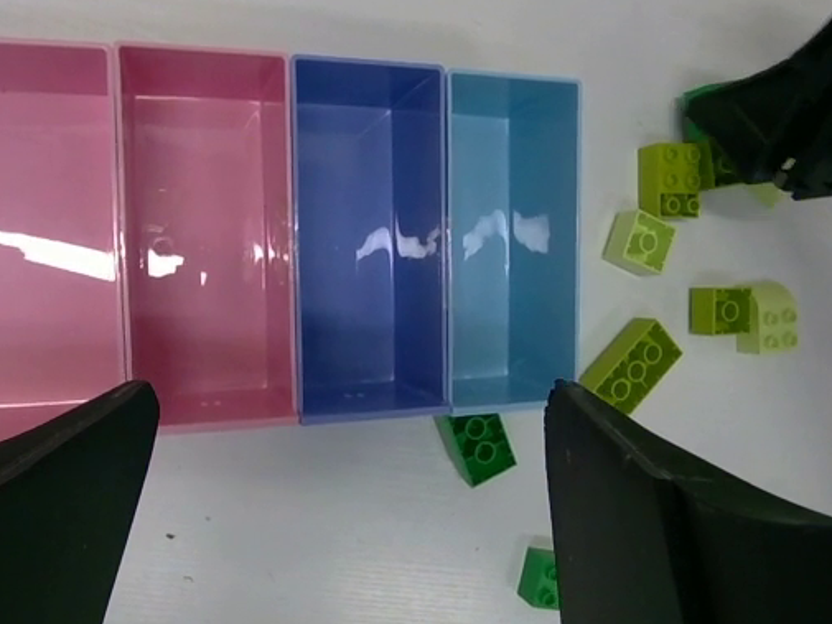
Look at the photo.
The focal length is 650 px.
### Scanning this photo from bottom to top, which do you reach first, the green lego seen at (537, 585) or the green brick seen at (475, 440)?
the green lego

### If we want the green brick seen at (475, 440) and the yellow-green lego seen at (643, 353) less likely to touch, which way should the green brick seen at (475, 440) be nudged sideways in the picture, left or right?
left

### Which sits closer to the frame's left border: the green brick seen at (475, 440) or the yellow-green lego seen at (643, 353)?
the green brick

